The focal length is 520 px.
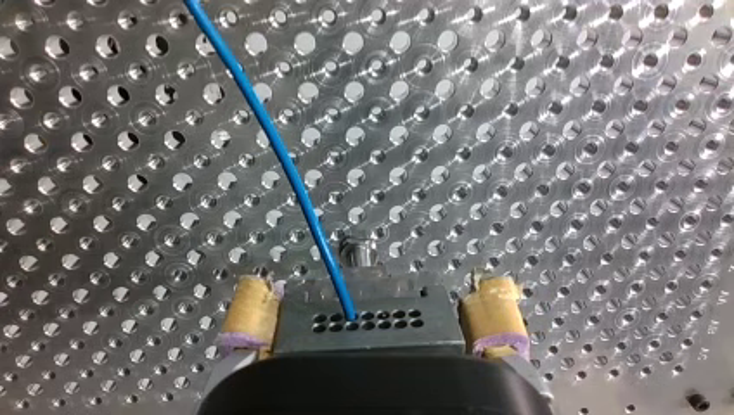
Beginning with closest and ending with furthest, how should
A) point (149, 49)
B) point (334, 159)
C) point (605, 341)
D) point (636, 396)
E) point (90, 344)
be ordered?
point (149, 49) < point (334, 159) < point (90, 344) < point (605, 341) < point (636, 396)

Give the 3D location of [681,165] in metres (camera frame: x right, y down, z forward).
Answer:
(0.151, -0.028, 0.253)

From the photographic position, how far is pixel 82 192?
9.41 inches

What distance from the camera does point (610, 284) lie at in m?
0.282

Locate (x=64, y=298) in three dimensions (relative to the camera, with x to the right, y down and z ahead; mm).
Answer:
(-153, 38, 263)

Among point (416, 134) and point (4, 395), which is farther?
point (4, 395)

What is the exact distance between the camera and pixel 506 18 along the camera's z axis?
8.56 inches

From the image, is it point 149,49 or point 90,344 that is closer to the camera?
point 149,49

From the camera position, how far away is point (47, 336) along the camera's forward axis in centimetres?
27.2

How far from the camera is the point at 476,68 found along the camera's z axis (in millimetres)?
226

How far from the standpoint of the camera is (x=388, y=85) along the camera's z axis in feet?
0.743

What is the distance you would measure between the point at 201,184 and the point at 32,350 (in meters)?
0.136

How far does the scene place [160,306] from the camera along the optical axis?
10.58 inches

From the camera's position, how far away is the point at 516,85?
230 millimetres

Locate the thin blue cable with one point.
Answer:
(279, 146)

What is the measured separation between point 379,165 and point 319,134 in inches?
1.24

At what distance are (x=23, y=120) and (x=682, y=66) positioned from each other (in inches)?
11.33

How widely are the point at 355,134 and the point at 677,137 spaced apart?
15.2cm
